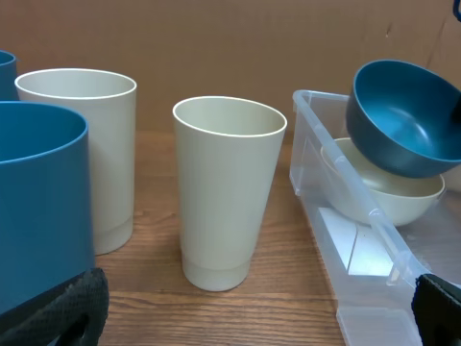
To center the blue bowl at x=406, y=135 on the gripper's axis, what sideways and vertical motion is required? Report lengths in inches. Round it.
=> right 8 inches, down 3 inches
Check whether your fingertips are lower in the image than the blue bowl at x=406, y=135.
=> yes
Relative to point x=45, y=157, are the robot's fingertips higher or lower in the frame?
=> lower
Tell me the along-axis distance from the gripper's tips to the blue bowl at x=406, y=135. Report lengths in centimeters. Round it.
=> 34 centimeters
